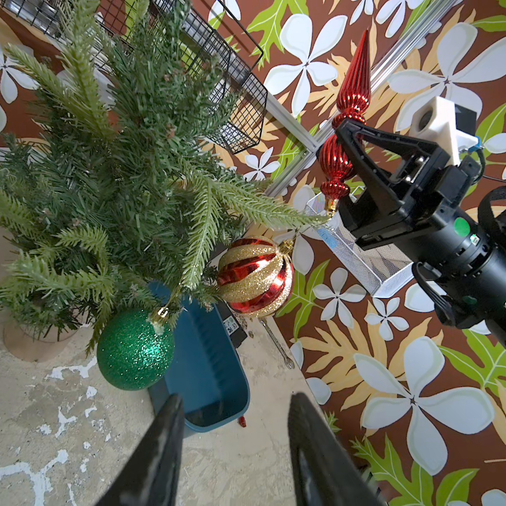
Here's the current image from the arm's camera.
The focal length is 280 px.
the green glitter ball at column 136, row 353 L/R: Left
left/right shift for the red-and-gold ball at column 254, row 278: 1.5 centimetres right
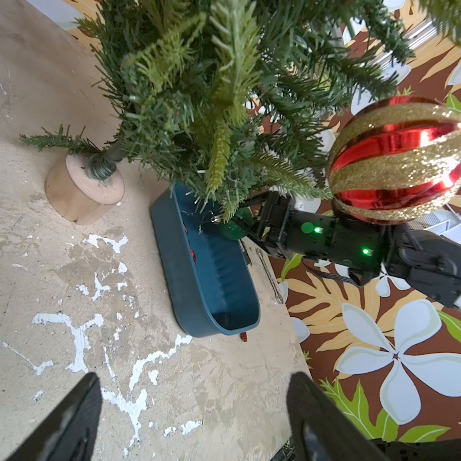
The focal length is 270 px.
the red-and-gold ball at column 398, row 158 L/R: Right
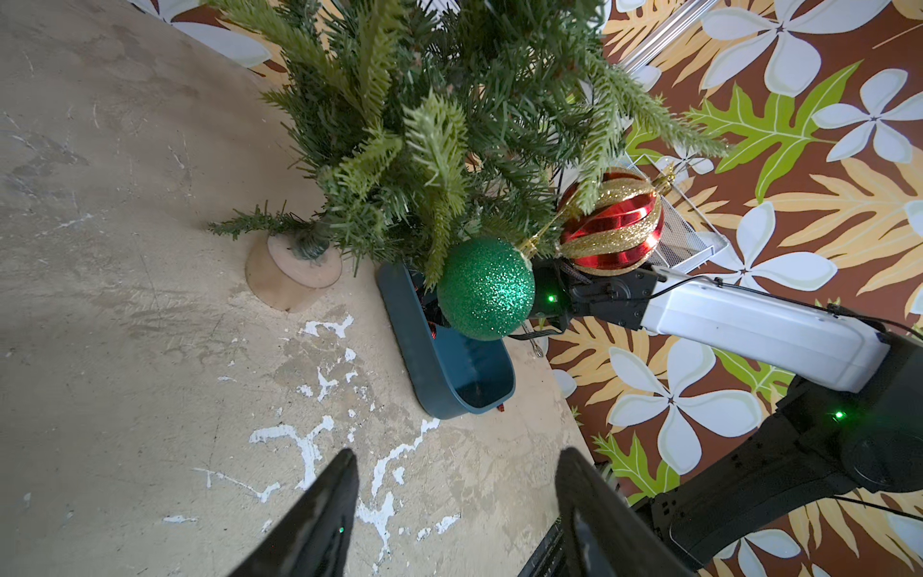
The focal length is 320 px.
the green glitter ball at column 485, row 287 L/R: Right
